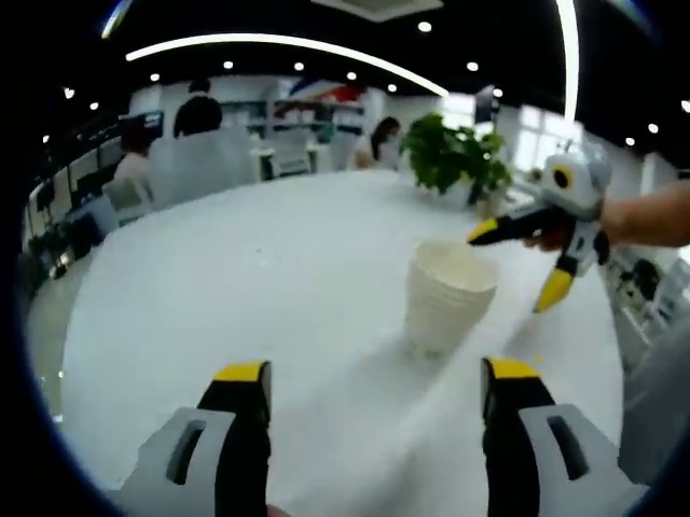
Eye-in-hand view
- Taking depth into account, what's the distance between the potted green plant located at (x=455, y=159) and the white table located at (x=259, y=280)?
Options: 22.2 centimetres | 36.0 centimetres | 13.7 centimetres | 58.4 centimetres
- 58.4 centimetres
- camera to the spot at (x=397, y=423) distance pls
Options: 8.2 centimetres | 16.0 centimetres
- 16.0 centimetres
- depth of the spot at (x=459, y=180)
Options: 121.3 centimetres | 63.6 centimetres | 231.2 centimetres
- 63.6 centimetres
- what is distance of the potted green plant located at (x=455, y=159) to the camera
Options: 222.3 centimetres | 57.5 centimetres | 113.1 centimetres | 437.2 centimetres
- 57.5 centimetres
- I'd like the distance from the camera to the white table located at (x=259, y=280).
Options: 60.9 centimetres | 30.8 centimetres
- 30.8 centimetres
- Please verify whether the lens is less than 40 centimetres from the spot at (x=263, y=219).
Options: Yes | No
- No
